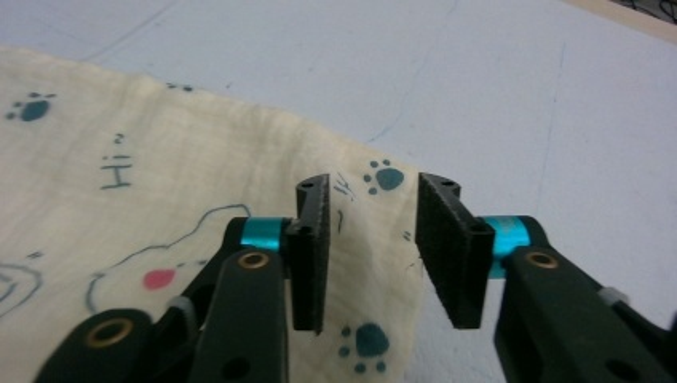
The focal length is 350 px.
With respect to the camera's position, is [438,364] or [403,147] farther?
[403,147]

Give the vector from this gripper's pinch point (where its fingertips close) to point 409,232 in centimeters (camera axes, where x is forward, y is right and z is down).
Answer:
(1.8, 1.8, 0.9)

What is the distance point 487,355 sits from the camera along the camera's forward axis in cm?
11.6

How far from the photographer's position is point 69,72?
0.501 ft

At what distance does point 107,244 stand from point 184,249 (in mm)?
25

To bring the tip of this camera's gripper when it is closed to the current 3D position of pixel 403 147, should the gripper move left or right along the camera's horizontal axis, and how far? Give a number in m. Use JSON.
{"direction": "right", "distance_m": 0.020}

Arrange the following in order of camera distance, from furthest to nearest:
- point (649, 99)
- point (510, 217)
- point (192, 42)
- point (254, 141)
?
point (649, 99), point (192, 42), point (254, 141), point (510, 217)

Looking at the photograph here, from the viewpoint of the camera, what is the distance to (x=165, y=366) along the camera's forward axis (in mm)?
50

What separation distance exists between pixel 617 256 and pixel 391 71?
13.0 cm

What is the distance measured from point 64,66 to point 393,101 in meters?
0.151

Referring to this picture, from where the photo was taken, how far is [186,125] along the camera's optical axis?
0.147 metres

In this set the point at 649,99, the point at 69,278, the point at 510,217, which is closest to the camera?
the point at 510,217

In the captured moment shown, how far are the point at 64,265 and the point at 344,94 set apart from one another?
128mm

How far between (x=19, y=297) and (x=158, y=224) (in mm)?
44

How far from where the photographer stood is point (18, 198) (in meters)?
0.122

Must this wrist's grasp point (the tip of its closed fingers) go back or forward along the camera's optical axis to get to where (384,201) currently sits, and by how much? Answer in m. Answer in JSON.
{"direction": "forward", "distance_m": 0.018}

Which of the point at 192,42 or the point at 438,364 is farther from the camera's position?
the point at 192,42

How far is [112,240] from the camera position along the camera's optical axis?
0.390 ft

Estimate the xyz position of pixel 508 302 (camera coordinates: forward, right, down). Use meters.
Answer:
(0.069, 0.034, 0.022)

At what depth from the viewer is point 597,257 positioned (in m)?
0.140

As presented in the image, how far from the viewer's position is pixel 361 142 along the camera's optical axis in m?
0.154

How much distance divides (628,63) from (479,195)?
0.157m

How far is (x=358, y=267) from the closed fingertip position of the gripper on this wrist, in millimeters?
24

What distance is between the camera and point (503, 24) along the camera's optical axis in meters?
0.215

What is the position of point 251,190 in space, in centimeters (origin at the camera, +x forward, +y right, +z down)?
(13.5, -3.4, 0.0)

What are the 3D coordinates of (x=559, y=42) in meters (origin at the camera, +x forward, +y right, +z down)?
(0.214, 0.138, -0.092)

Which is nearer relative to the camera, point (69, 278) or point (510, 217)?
point (510, 217)
